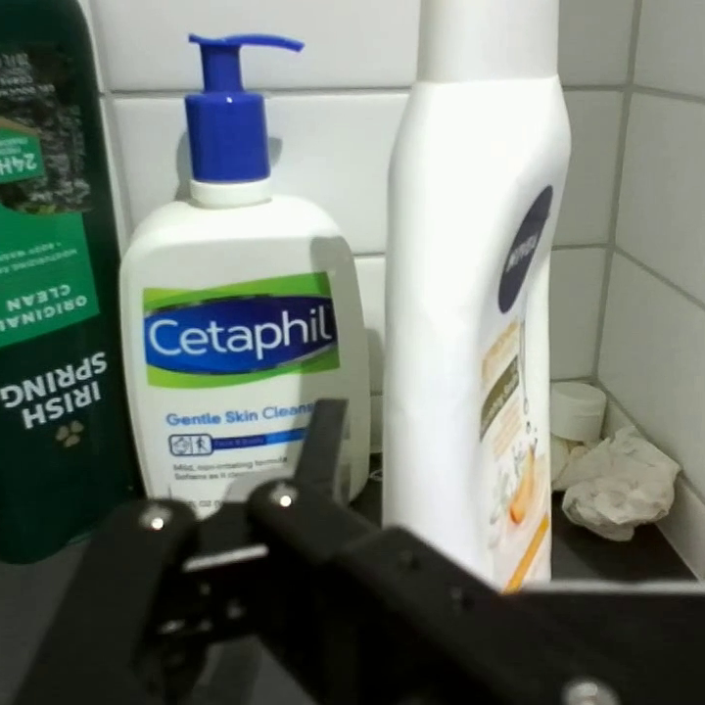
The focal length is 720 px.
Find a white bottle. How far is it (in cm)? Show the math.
Pixel: (240, 290)
Opposite edges: (207, 40), (260, 470)
Size in pixels = √((260 − 207)² + (470 − 40)²) = 433 px
Actual size ≈ 17.2 cm
Depth = focal length × actual size / size in pixels = 720 × 17.2 / 433 = 28.6 cm
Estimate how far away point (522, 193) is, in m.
0.192
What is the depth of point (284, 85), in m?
0.308
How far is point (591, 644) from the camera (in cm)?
7.8
